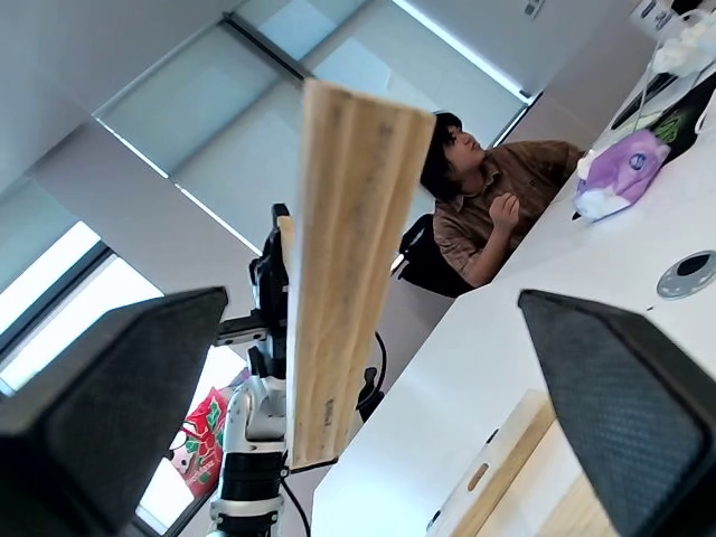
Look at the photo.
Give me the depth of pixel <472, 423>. 45.0cm.
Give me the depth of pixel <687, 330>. 26.9cm.
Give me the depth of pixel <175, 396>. 7.1cm.
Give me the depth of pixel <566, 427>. 7.5cm.
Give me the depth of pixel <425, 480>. 45.2cm.
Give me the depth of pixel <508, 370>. 47.1cm.
